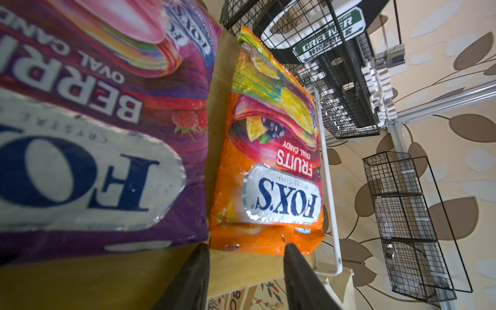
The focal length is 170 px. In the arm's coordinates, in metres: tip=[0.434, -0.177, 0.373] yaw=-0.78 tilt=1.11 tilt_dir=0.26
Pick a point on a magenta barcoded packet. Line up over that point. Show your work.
Magenta barcoded packet: pixel (107, 66)
Where the gripper would land: (235, 254)
Error right in the picture ≈ -0.078 m
Error up in the picture ≈ 0.065 m
Picture right, in the arm's axes = (cos(yaw), sin(yaw)) = (cos(-0.78), sin(-0.78)) = (0.711, -0.703)
Picture up, in the arm's axes = (-sin(yaw), cos(yaw)) = (0.703, 0.711)
Move = error right × picture right + error up × picture up = -0.078 × (0.711, -0.703) + 0.065 × (0.703, 0.711) = (-0.010, 0.101) m
Goal = tip + move = (0.434, -0.177) + (-0.010, 0.101) = (0.424, -0.076) m
Distance to move = √((-0.010)² + 0.101²) = 0.101 m
Lined up already (within 0.02 m)? 0.101 ≥ 0.02, so no
